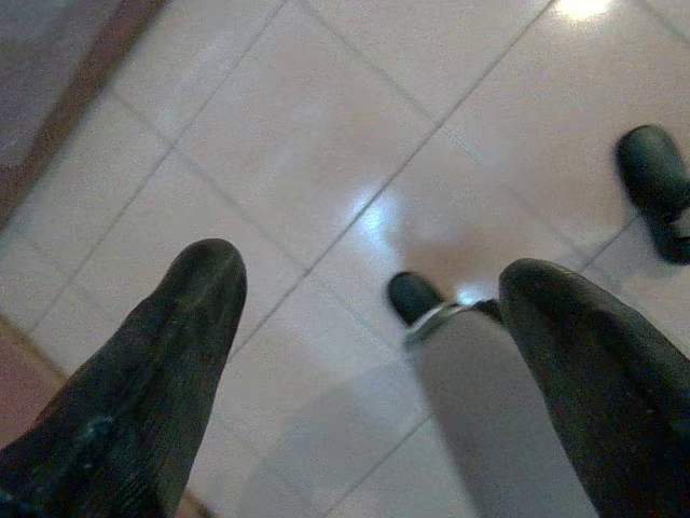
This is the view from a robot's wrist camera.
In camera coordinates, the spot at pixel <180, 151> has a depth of 67.7 centimetres.
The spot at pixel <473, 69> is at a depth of 60.1 centimetres.
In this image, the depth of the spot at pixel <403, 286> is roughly 61.1 centimetres.
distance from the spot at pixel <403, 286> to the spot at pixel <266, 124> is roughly 31.4 centimetres
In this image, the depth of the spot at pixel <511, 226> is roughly 62.2 centimetres.
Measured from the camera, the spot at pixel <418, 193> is 63.5 centimetres away.
